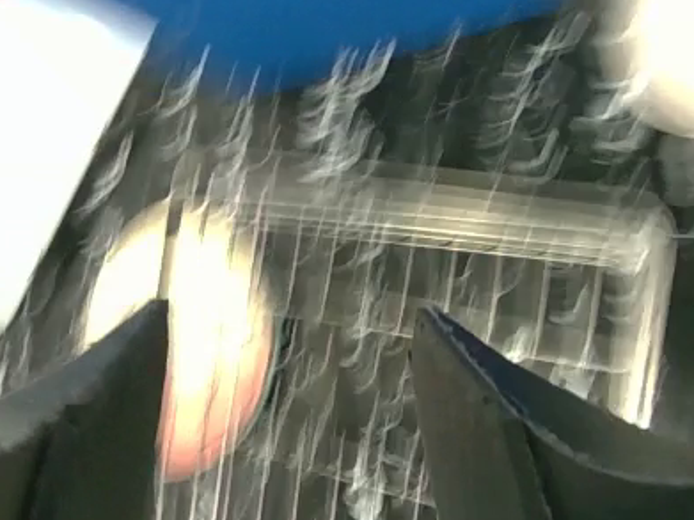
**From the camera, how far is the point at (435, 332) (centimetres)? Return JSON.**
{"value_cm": 13.4}

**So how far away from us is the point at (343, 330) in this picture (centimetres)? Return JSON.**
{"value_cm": 53.5}

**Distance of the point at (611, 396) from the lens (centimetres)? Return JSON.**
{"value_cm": 44.0}

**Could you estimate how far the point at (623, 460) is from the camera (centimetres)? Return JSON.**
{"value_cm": 6.9}

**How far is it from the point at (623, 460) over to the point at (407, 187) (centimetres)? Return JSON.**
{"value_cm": 45.2}

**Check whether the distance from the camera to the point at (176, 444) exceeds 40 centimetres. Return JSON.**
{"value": true}

